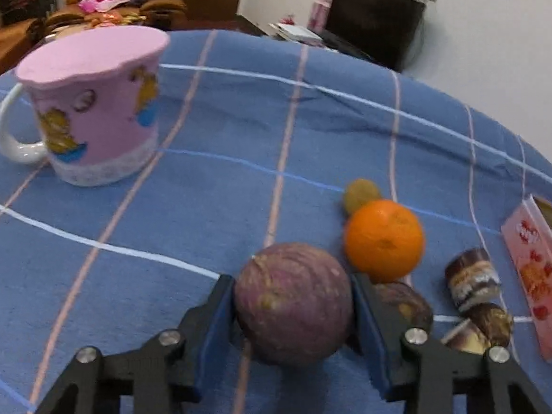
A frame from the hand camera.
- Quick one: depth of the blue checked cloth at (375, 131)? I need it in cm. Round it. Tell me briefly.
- About 24 cm from the camera.
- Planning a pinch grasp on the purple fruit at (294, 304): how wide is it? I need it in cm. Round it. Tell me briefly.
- 4 cm or so.
